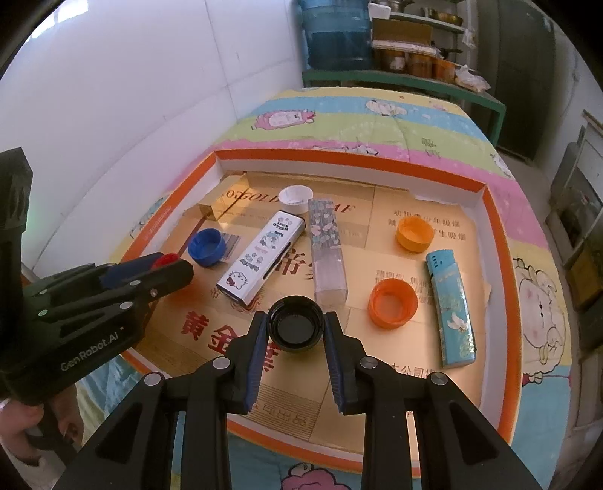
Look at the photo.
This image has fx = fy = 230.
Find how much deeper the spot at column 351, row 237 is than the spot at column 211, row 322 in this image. 2.4 cm more distance.
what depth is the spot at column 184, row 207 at Estimated at 22.1 cm.
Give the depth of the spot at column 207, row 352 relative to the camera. The camera is 13.9 cm from the spot at column 207, row 352.
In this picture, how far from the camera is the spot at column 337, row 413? I'd say 10.8 cm.
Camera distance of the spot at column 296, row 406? That's 11.4 cm.
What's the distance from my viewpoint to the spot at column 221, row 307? Maybe 15.6 cm.
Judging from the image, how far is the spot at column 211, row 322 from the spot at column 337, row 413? Approximately 10.2 cm.
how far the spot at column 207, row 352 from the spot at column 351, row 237 ~13.4 cm
